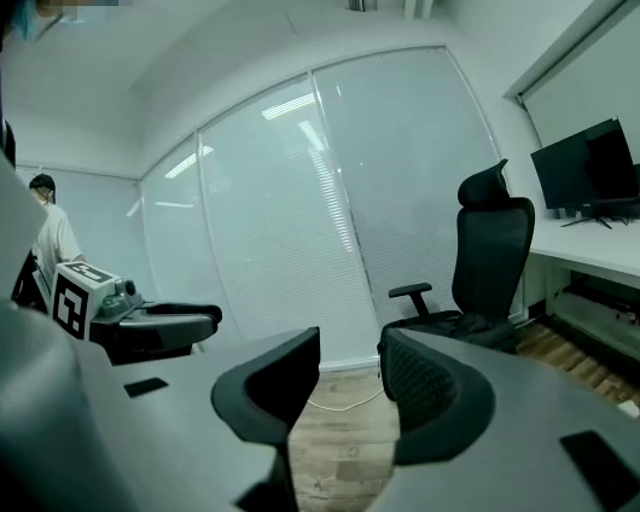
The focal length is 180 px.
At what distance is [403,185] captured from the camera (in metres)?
1.078

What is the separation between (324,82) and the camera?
109.7 cm

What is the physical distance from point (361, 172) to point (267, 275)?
104.2 centimetres

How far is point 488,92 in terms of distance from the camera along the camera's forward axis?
29.02 inches

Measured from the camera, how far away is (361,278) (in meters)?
1.244

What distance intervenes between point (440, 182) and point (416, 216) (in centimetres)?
29.7

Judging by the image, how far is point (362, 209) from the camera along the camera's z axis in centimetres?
117.4

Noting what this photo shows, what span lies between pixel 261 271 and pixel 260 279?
71 millimetres

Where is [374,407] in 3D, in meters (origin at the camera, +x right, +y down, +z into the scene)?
(0.311, 0.964, 0.950)

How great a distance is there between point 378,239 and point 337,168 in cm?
57.2

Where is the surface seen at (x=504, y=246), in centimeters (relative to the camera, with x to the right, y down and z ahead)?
(67.1, -1.8, 47.5)

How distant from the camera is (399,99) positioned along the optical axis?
0.979 m

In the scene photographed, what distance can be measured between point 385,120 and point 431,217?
2.544ft

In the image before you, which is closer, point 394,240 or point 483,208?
point 483,208

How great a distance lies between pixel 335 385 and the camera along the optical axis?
1.246 metres

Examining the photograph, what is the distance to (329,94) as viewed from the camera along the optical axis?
3.627 ft

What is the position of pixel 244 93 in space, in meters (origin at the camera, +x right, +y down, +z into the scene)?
(-0.742, -1.444, 1.267)

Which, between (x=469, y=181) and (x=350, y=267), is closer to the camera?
(x=469, y=181)

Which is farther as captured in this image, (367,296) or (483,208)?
(367,296)

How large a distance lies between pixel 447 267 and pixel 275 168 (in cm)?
144.5

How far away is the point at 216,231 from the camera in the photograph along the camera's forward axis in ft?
4.953
